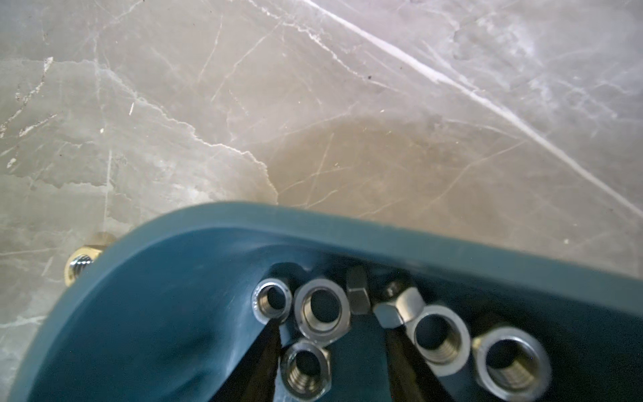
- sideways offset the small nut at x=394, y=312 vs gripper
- right 1.0 inches
